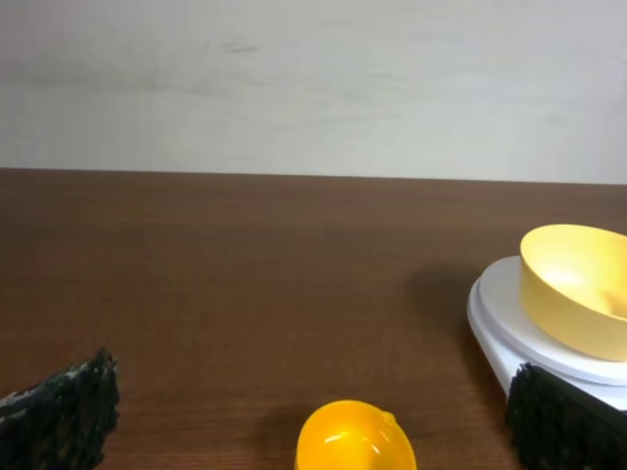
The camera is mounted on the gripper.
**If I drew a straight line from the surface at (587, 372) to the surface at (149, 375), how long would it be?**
Around 30.0 centimeters.

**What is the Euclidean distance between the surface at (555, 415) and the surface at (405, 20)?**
Around 54.5 centimeters.

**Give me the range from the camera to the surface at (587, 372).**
Around 27.6 centimeters.

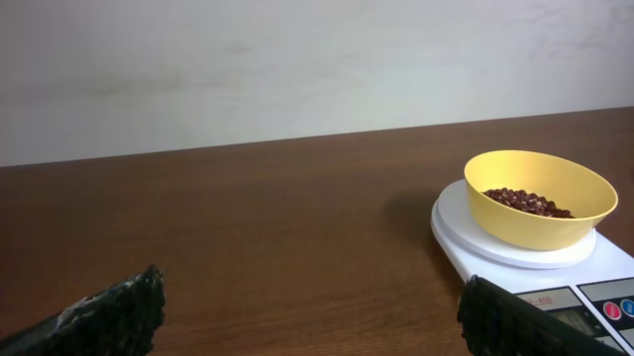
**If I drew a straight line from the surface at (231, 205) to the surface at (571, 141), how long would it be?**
Around 57.6 centimeters.

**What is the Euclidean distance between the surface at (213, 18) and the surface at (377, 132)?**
Around 35.1 centimeters.

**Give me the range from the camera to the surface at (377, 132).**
Around 63.2 centimeters.

